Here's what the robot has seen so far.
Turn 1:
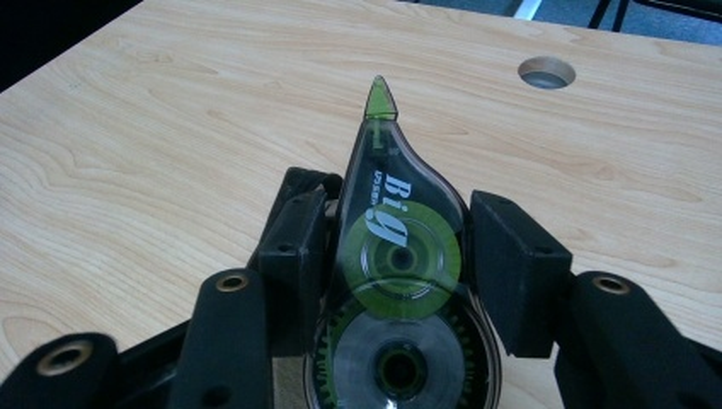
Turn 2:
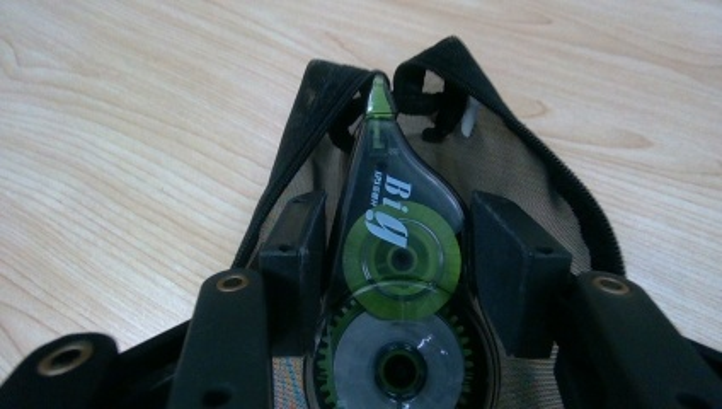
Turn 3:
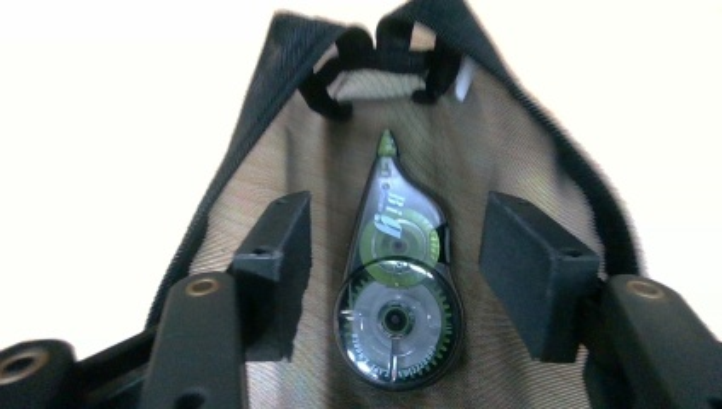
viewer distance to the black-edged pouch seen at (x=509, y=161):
0.161 m
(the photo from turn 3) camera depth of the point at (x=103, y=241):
0.177 m
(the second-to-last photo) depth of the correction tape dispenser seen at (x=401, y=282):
0.078 m
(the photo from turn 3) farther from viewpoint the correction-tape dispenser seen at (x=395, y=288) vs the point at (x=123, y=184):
The point at (x=123, y=184)
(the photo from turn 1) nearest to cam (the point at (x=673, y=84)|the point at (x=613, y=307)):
The point at (x=613, y=307)
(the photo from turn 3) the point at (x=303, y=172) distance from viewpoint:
0.172 m
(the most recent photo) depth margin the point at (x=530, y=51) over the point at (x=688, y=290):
0.036 m
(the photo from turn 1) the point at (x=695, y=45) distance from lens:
0.341 m
